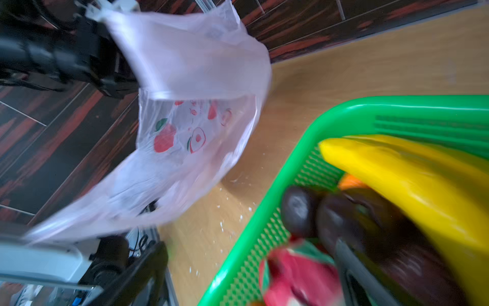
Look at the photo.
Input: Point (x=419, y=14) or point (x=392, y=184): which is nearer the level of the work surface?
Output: point (x=419, y=14)
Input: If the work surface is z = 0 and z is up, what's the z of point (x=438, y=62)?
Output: 0 millimeters
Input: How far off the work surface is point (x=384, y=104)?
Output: 94 millimeters
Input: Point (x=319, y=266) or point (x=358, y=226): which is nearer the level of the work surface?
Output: point (x=319, y=266)
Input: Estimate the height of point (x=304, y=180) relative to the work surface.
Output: 74 millimeters
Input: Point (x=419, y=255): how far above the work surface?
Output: 91 millimeters
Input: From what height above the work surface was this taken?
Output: 272 millimeters
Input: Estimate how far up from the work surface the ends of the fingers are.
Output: 190 millimeters
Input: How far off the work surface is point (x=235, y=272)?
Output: 88 millimeters
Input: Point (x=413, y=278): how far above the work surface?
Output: 96 millimeters
